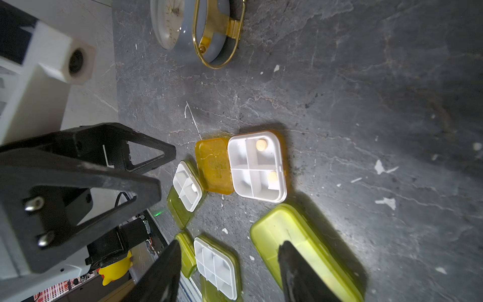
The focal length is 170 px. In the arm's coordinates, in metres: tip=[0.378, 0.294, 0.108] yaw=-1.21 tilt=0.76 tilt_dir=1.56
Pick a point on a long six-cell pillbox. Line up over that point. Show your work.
Long six-cell pillbox: at (277, 229)
Going straight down, the gripper lands at: (301, 189)
Gap right in the image ≈ -0.014 m
Gap up in the image ≈ -0.039 m
Image right, in the arm's axes = (cos(yaw), sin(yaw)) = (cos(-1.21), sin(-1.21)) = (0.353, -0.936)
Image up, in the arm's axes = (-sin(yaw), cos(yaw)) = (0.936, 0.353)
Move = gap right × image right + gap up × image up = -0.014 × (0.353, -0.936) + (-0.039) × (0.936, 0.353) = (-0.041, -0.001) m
Goal = tip + move = (0.378, 0.294) + (-0.041, -0.001) = (0.337, 0.293) m
Distance to move = √((-0.041)² + (-0.001)²) = 0.041 m
Lined up before the move (within 0.02 m)? 0.041 ≥ 0.02, so no
